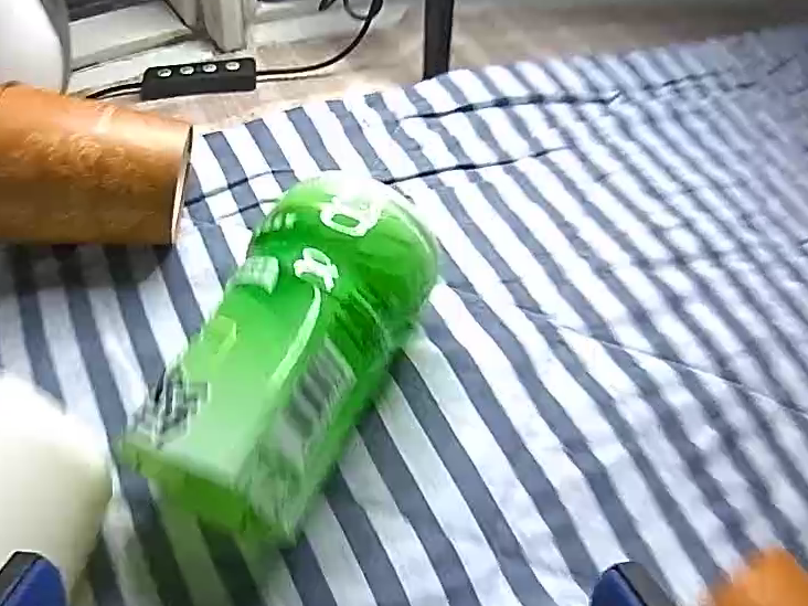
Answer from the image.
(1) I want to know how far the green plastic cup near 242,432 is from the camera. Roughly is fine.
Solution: about 18 centimeters
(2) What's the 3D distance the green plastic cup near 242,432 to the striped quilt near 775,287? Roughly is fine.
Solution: about 27 centimeters
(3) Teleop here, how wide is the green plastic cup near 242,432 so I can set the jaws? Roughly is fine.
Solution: about 6 centimeters
